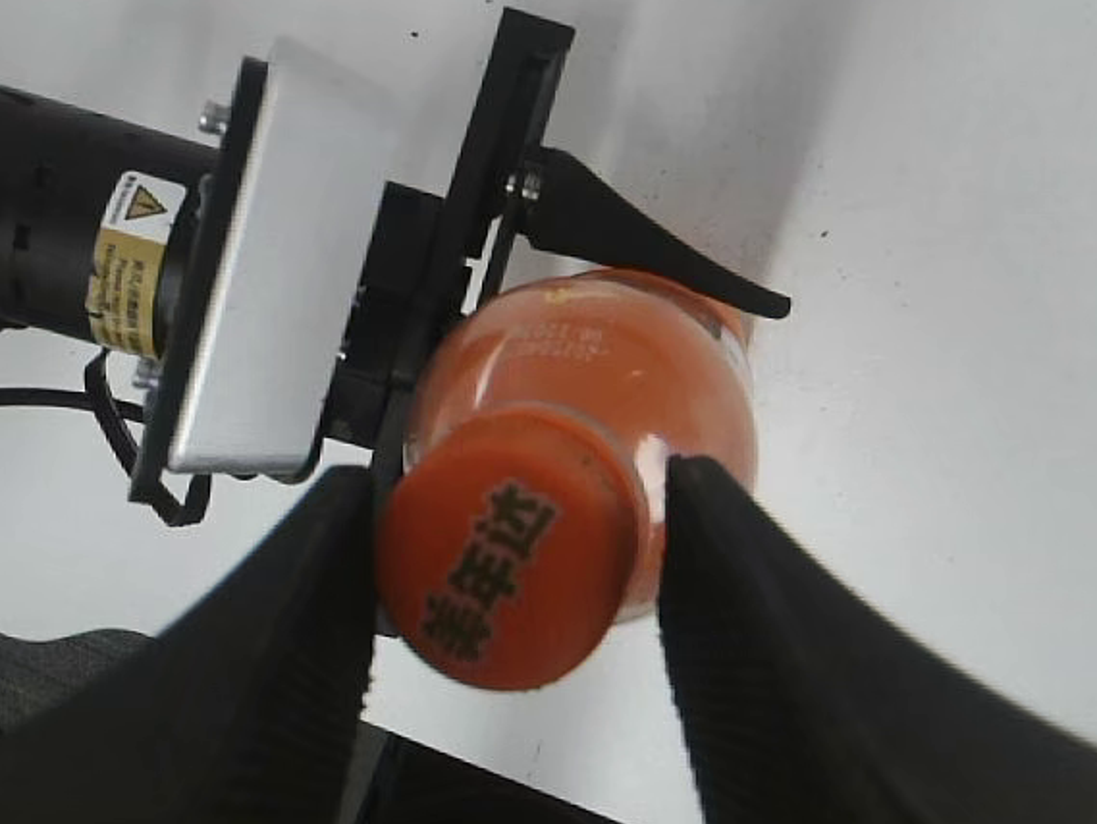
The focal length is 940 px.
The real width of the orange cap is roughly 0.031 metres.
The depth of the label seen at (145, 203) is 0.214 metres.
